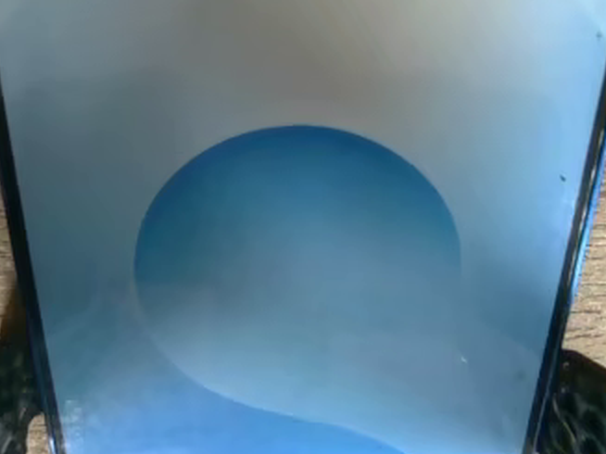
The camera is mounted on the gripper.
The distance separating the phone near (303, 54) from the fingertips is 5.4 centimetres.
